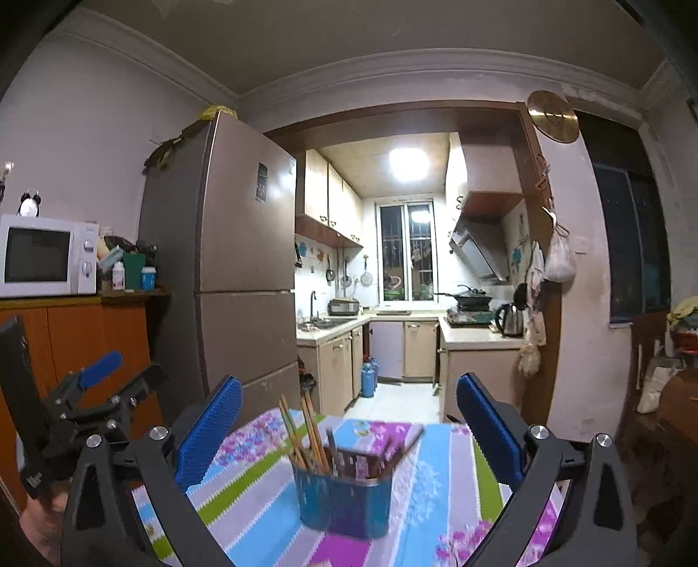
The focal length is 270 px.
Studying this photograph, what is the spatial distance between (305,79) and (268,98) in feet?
0.933

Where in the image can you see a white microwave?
[44, 257]

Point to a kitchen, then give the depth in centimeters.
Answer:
[393, 327], 298.9 centimeters

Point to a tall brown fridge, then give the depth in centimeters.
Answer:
(236,262), 90.8 centimeters

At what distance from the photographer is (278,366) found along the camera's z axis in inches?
44.59

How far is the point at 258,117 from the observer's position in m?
1.465

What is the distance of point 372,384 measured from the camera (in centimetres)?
265.4

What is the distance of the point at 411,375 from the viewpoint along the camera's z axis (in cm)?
294.0

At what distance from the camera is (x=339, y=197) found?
256.8 centimetres

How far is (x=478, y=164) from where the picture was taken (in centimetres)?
134.2

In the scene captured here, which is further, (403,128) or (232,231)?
(403,128)

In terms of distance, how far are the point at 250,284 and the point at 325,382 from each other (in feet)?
3.432

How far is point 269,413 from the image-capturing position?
777mm

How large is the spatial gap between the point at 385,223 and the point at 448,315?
175.7cm

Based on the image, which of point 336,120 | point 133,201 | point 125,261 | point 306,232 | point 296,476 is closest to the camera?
point 296,476

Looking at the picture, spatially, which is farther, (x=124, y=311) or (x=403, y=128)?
(x=403, y=128)

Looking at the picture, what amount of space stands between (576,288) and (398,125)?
132.4cm

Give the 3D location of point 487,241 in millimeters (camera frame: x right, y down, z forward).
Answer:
(1101, -437, 1882)

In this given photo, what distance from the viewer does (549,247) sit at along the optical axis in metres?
1.013

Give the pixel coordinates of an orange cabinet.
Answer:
(74,340)

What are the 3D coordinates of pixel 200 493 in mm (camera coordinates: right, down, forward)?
(-282, 375, 351)
